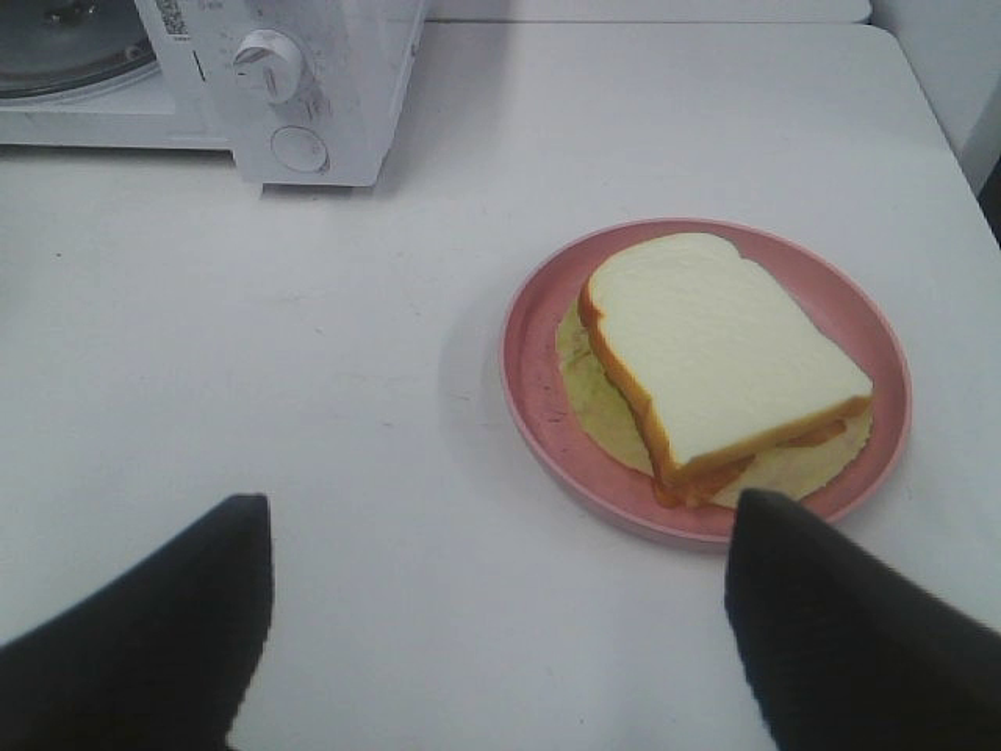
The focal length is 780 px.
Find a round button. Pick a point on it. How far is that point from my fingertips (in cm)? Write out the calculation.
Where the fingertips would meet: pixel (501, 548), depth ≈ 12.0 cm
Round button: pixel (297, 147), depth ≈ 50.4 cm
Forward = object depth - fingertip depth = 50.4 - 12.0 = 38.4 cm
Right of the fingertips ≈ -13.0 cm
Down from the fingertips ≈ -15.8 cm
Distance = sqrt(forward^2 + right^2 + down^2) = sqrt(38.4^2 + (-13.0)^2 + (-15.8)^2) = 43.5 cm
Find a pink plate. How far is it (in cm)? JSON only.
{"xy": [610, 488], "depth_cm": 38.2}
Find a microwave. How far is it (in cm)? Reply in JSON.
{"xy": [290, 85], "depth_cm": 45.0}
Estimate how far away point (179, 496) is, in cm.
39.8
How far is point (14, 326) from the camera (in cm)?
47.7
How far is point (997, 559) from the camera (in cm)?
36.9
